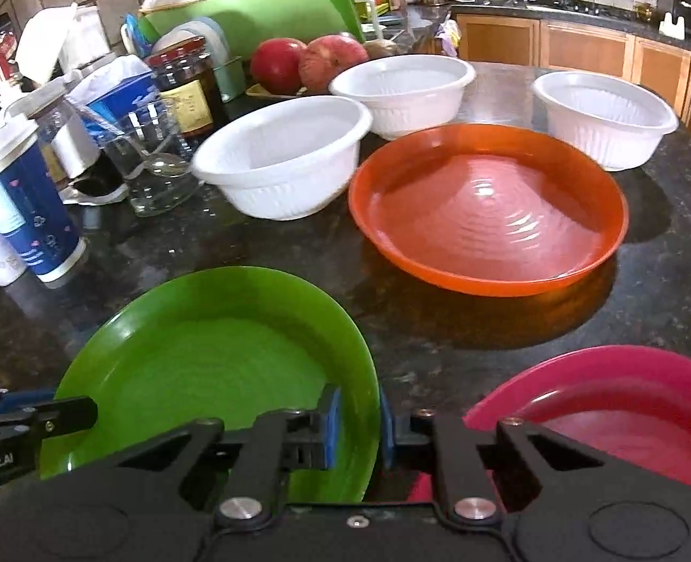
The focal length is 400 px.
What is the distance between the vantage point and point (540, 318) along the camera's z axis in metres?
0.20

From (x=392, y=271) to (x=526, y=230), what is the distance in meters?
0.09

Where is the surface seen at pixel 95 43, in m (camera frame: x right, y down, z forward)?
(-0.336, -0.319, 0.386)

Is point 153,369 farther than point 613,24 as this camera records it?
No

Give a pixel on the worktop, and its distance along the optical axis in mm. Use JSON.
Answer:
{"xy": [673, 266], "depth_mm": 200}

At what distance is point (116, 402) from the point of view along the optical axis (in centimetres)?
18.0

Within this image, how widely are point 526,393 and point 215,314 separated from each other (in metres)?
0.16

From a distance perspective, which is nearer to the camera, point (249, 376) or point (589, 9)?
point (249, 376)

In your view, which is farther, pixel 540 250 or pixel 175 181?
pixel 175 181

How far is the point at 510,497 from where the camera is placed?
68 millimetres

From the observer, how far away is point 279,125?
0.966 feet

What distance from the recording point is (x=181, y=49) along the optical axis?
0.31m

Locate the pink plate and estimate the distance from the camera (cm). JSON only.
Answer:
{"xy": [673, 400], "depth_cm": 13.7}

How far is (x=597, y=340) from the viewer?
0.18m

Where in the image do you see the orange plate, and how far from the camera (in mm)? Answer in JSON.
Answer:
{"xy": [490, 212], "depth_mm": 256}

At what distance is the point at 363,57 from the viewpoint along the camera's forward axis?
0.39 m

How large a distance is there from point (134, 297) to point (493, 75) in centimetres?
49.6

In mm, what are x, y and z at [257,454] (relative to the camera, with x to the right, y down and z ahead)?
(-18, 34, 71)

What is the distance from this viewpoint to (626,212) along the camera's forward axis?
20.8 cm

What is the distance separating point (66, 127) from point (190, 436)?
15.81 inches
